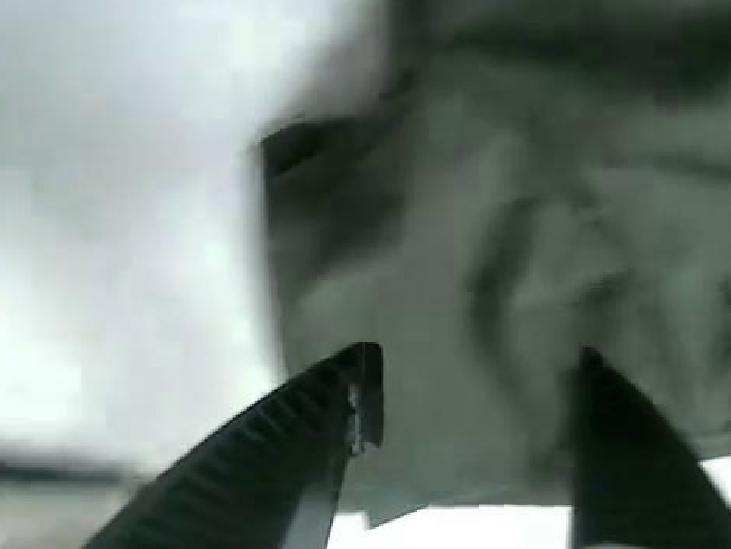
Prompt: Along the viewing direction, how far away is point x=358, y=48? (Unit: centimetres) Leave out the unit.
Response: 16.0

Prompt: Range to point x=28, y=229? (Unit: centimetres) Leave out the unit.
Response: 18.0

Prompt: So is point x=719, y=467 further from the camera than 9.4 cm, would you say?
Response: Yes.

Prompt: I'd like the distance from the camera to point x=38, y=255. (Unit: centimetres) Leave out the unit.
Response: 18.3

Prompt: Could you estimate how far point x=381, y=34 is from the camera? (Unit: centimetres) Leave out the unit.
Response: 15.8

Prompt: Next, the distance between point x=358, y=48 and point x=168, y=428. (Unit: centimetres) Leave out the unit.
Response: 11.5

